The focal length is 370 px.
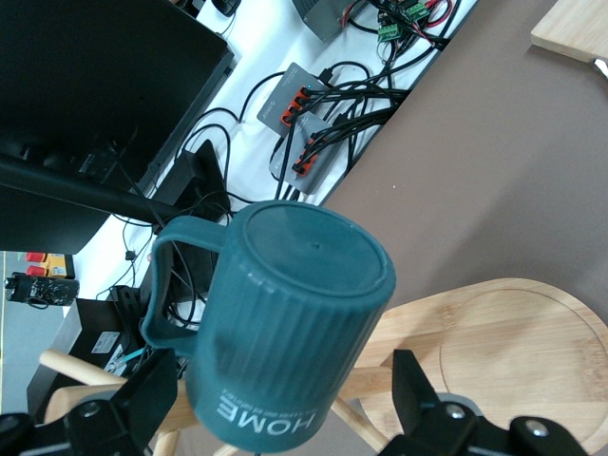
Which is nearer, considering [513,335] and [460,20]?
[513,335]

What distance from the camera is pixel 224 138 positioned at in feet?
2.255

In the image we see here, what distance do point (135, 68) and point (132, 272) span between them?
450 mm

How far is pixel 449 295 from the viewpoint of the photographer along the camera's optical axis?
32.1 centimetres

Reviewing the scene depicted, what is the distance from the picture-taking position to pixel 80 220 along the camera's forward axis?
0.692 meters

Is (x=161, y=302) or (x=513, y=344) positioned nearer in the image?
(x=161, y=302)

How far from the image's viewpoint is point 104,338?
25.08 inches

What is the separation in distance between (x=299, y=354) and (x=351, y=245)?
2.03 inches

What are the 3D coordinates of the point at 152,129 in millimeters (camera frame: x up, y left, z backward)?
(162, 245, -580)

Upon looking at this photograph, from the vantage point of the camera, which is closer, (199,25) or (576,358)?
(576,358)

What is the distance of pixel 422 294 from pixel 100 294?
0.799 meters

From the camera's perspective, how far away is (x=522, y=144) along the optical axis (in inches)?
13.15

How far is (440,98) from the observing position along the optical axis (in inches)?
15.78

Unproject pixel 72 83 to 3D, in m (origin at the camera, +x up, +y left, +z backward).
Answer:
(0.192, 0.302, -0.471)

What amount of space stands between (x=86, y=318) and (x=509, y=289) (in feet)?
2.110

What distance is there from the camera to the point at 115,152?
561mm

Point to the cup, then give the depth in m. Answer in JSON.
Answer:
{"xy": [295, 304], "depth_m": 0.129}

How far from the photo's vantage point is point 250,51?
2.310ft
